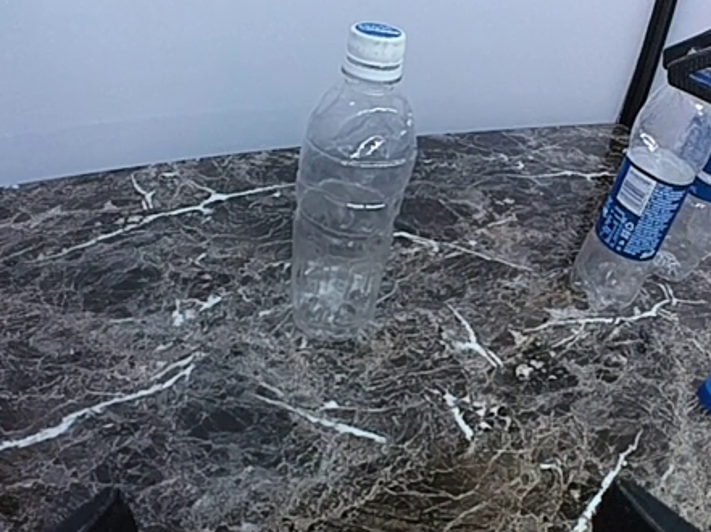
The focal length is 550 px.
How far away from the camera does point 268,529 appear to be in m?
0.27

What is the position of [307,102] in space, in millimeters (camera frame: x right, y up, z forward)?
(-58, 194, 637)

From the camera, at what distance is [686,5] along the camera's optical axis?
79.5 cm

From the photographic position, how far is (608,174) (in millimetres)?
694

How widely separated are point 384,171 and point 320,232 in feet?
0.19

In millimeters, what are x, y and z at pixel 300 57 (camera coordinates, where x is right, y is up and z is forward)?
(-63, 236, 595)

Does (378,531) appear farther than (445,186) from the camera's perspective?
No

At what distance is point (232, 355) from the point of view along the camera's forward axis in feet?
1.19

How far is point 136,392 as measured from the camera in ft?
1.06

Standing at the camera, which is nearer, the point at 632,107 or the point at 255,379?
the point at 255,379

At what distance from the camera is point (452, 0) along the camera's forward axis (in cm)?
63.7

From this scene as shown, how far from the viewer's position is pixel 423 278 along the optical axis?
1.506 feet

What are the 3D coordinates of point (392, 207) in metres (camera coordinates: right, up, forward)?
(0.022, 0.034, 0.320)

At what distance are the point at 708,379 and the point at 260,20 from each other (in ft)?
1.81

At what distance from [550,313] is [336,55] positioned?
382 millimetres

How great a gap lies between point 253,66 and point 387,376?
385mm

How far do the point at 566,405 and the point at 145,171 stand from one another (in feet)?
1.47

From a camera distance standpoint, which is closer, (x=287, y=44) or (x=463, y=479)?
(x=463, y=479)

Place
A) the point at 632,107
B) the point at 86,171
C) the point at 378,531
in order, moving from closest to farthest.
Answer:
the point at 378,531 < the point at 86,171 < the point at 632,107

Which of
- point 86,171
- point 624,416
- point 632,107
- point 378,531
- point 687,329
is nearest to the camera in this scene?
point 378,531

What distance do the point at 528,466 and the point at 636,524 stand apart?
0.849 feet

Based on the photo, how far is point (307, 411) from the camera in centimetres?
33.4

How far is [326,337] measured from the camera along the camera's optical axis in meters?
0.39
